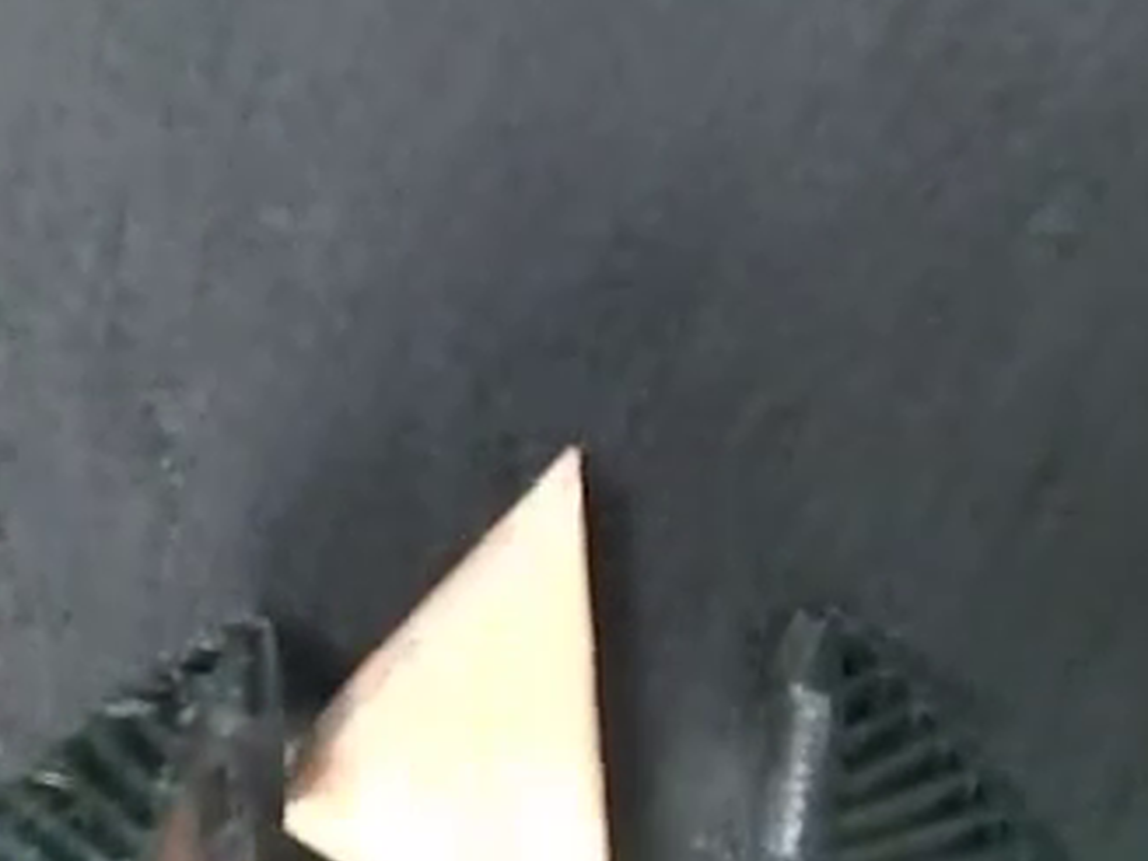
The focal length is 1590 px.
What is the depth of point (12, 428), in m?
0.118
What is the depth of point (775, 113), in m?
0.105
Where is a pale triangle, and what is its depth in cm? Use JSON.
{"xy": [498, 747], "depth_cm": 12.0}
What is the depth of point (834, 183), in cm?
10.6
